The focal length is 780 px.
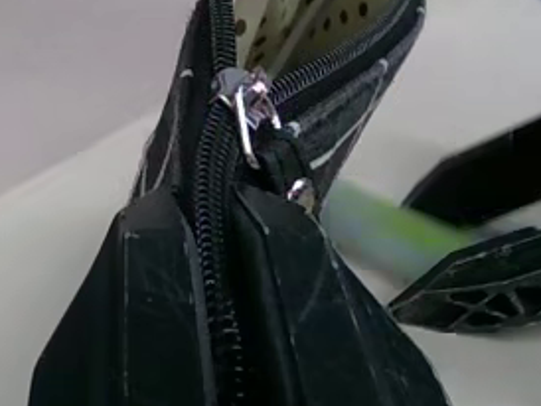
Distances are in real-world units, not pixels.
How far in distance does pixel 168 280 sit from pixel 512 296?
18.7 cm

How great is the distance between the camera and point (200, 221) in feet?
0.29

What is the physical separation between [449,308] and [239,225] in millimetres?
174

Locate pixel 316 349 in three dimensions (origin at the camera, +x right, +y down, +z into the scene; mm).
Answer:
(4, 12, 67)

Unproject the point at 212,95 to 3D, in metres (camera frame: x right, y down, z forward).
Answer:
(-0.008, -0.015, 0.108)

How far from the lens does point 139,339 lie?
6.5cm

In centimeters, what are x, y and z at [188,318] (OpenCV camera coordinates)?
(-0.7, 1.0, 6.8)

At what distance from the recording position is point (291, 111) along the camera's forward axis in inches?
4.73

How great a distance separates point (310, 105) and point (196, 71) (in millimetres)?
20

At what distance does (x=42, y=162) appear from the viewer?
351 millimetres

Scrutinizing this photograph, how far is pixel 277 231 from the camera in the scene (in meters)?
0.08

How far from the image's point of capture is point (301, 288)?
0.238ft

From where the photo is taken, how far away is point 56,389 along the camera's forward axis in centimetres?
6.5

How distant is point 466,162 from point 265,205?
0.697ft

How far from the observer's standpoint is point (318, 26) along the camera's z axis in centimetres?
15.7

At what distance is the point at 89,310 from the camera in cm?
7.0
